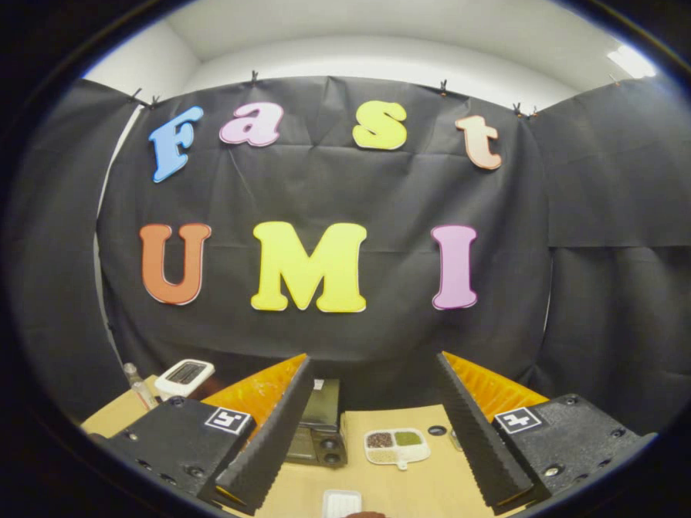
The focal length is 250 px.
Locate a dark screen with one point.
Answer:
(184,377)

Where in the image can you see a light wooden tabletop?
[415, 488]

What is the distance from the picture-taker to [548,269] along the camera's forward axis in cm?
70.2

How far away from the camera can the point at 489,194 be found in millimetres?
728

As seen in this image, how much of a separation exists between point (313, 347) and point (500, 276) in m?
0.674

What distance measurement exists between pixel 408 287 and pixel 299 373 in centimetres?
64.7

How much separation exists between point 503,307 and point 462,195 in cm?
46.8

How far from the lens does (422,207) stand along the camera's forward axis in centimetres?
74.9

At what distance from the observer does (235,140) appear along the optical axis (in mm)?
741

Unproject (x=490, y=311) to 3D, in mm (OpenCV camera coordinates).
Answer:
(487, 207, 722)

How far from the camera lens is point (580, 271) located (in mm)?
549

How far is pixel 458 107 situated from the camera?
76.1cm

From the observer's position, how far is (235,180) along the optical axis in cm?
74.4

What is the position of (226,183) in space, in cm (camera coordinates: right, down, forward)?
(-41.3, -29.2, 74.1)

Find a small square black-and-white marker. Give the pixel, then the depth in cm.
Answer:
(228, 420), 6.3 cm

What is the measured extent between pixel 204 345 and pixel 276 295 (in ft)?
1.107

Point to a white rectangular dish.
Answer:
(341, 505)

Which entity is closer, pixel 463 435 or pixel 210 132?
pixel 463 435

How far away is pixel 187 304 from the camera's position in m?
0.698

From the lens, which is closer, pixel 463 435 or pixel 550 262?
pixel 463 435
